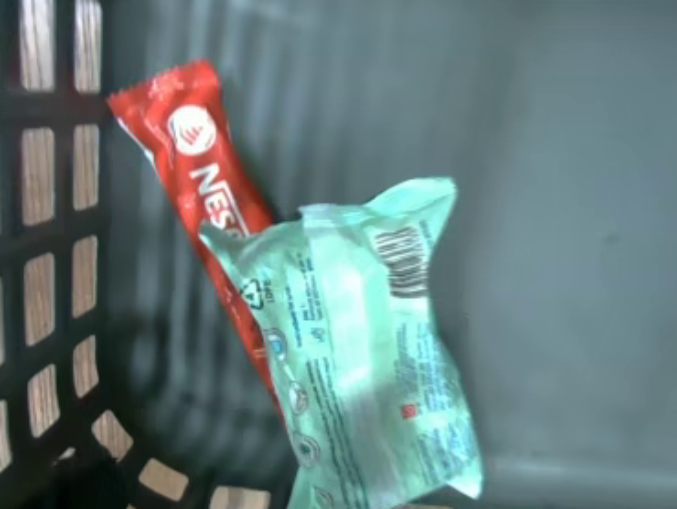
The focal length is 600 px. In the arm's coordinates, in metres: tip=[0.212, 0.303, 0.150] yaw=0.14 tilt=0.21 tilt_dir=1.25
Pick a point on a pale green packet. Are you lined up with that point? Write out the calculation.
Pale green packet: at (328, 275)
Going straight down, the gripper lands at: (389, 298)
Offset right in the picture ≈ -0.018 m
Offset up in the picture ≈ 0.009 m
Picture right, in the arm's axes = (cos(yaw), sin(yaw)) = (cos(0.14), sin(0.14)) = (0.990, 0.140)
Picture up, in the arm's axes = (-sin(yaw), cos(yaw)) = (-0.140, 0.990)
Move = offset right × picture right + offset up × picture up = -0.018 × (0.990, 0.140) + 0.009 × (-0.140, 0.990) = (-0.019, 0.006) m
New position = tip + move = (0.212, 0.303) + (-0.019, 0.006) = (0.193, 0.309) m
Length of the move = √((-0.019)² + 0.006²) = 0.01992 m
Lined up (within 0.02 m)? 0.01992 < 0.02, so yes
